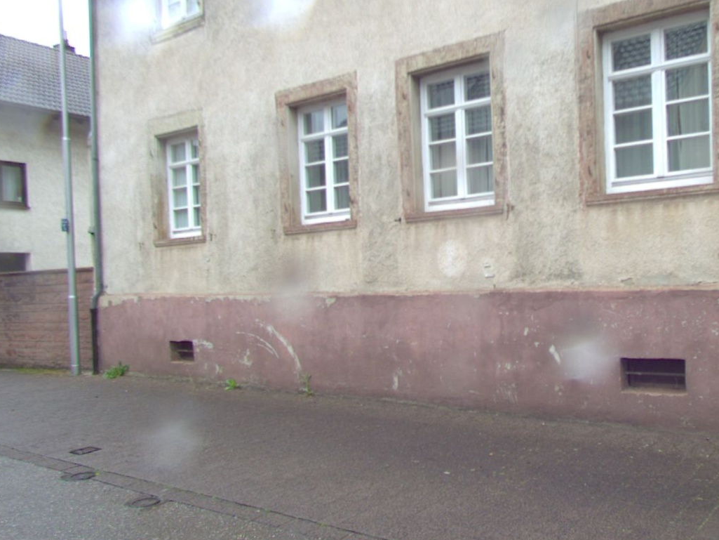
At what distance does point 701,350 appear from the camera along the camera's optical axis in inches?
212

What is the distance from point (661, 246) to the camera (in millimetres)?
5662

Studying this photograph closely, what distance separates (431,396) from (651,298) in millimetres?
2594

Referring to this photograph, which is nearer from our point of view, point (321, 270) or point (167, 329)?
point (321, 270)

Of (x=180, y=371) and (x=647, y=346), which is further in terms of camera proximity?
(x=180, y=371)

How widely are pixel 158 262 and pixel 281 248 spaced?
106 inches

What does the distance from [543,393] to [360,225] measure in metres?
2.90

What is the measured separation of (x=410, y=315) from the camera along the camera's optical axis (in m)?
7.51

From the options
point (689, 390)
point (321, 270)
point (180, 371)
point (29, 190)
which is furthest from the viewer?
point (29, 190)

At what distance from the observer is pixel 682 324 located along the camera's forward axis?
546 cm

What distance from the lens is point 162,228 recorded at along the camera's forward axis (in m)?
10.9

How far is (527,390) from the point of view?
6.49 metres

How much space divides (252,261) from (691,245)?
5675 millimetres

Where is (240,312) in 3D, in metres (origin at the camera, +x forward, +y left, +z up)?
(9.46, 1.51, -0.54)

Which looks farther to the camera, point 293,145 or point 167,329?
point 167,329

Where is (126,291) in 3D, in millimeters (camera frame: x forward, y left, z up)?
(11499, 3547, -326)

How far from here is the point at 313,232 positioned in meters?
8.59

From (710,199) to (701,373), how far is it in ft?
4.57

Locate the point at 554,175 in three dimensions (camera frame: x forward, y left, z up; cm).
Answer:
(638, -182, 86)

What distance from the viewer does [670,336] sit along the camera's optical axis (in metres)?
5.58

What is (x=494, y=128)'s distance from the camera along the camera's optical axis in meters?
6.86

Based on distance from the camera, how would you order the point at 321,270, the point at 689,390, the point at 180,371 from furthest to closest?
the point at 180,371 → the point at 321,270 → the point at 689,390

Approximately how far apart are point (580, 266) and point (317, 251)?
346 cm
